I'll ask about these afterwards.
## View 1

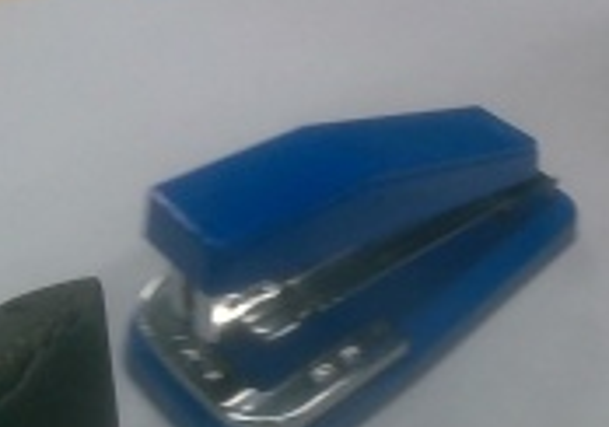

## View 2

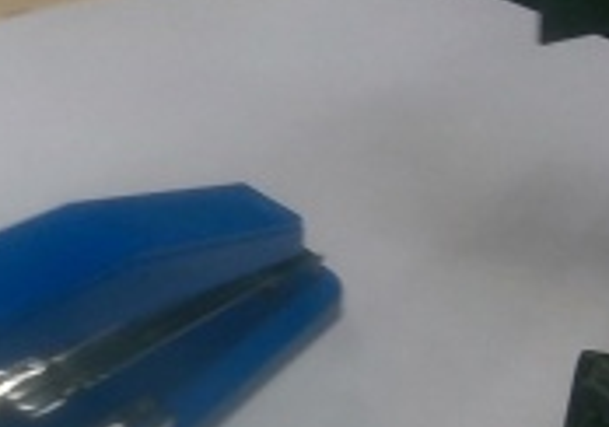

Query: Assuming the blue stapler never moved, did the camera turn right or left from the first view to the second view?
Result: Right
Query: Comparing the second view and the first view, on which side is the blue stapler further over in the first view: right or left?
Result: Right
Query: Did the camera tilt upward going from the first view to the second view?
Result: Yes
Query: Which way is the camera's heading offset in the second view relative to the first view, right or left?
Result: Right
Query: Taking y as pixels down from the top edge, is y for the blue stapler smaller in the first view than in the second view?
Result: Yes
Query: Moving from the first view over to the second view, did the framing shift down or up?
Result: Up
